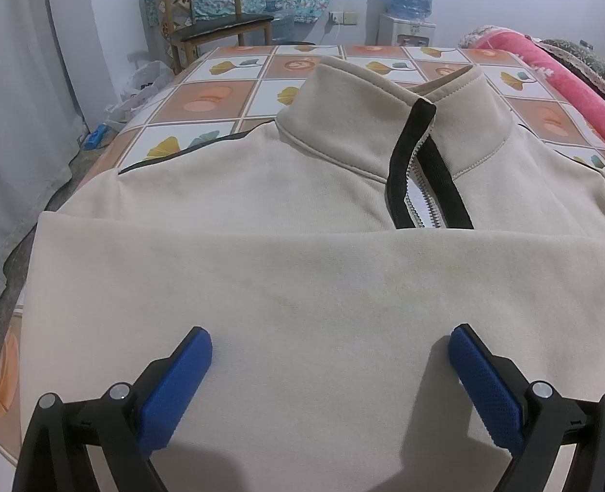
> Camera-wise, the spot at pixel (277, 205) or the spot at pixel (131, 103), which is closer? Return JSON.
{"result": "spot at pixel (277, 205)"}
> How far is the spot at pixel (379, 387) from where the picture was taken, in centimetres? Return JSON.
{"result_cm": 10.0}
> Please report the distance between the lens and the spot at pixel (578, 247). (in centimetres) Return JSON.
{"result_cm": 11.4}
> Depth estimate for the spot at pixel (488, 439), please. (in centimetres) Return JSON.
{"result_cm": 8.0}
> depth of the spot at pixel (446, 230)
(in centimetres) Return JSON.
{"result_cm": 13.0}
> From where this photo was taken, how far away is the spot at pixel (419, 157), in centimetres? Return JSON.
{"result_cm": 16.9}
